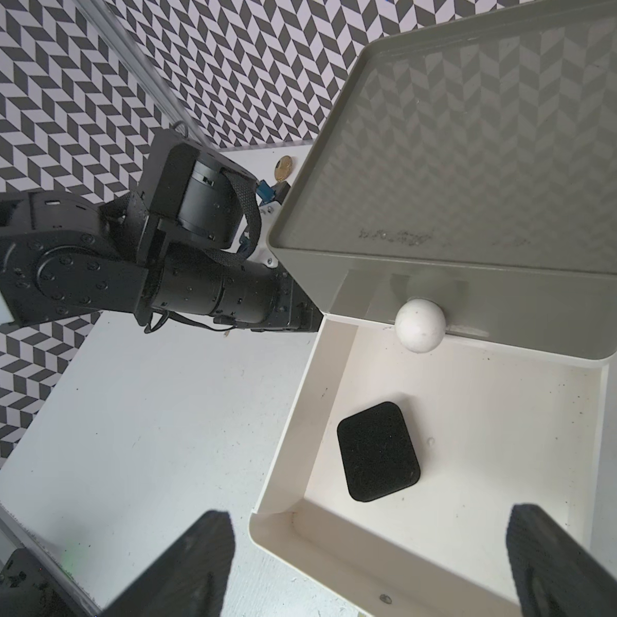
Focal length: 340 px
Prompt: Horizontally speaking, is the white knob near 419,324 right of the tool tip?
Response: Yep.

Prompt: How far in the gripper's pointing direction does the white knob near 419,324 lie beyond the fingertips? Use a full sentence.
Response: Along where the gripper points, the separation between its tips and the white knob near 419,324 is 0.10 m.

